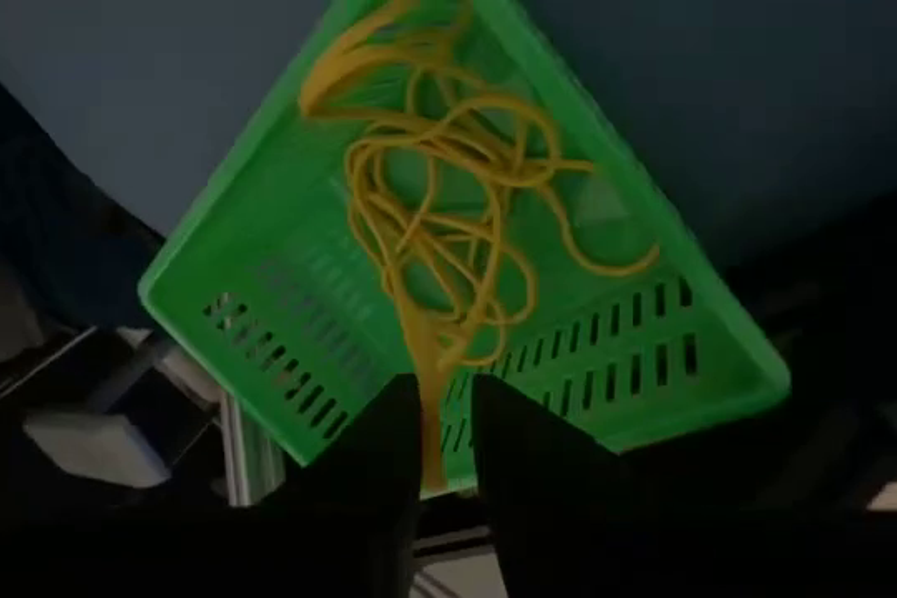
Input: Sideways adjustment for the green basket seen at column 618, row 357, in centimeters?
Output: That's 4.9cm to the right.
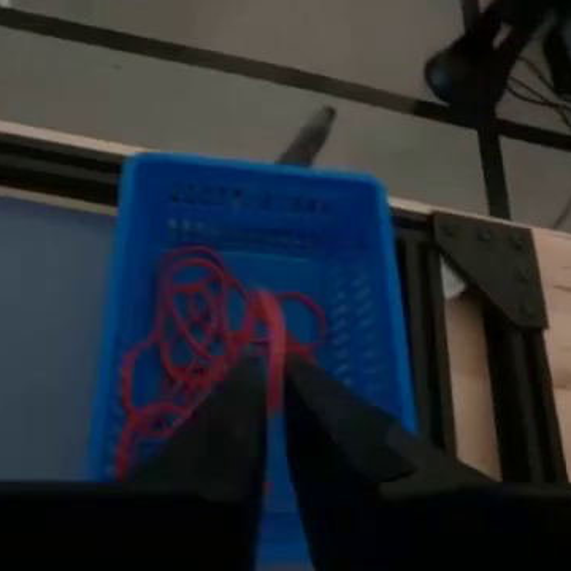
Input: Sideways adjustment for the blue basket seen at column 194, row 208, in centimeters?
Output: That's 2.7cm to the left.
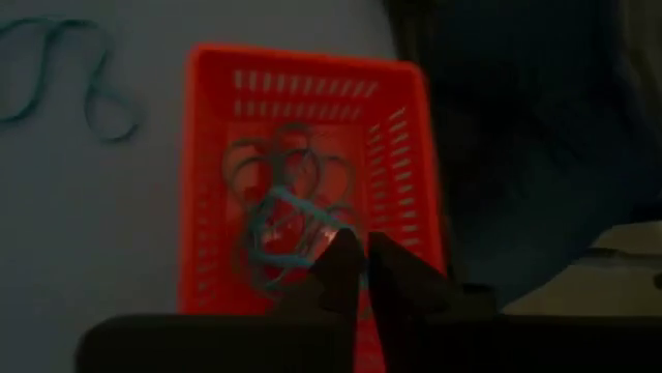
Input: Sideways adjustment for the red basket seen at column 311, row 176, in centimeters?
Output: That's 2.4cm to the left.
